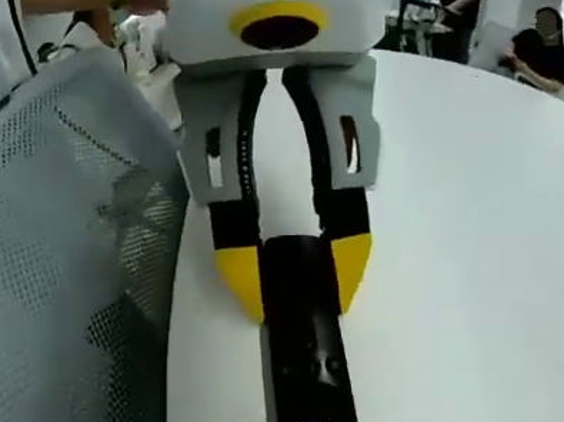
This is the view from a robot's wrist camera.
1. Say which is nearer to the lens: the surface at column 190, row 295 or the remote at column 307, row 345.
The remote at column 307, row 345
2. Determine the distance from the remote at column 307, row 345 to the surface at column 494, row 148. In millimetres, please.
Roughly 338 mm
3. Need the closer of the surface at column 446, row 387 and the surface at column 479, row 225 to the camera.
The surface at column 446, row 387
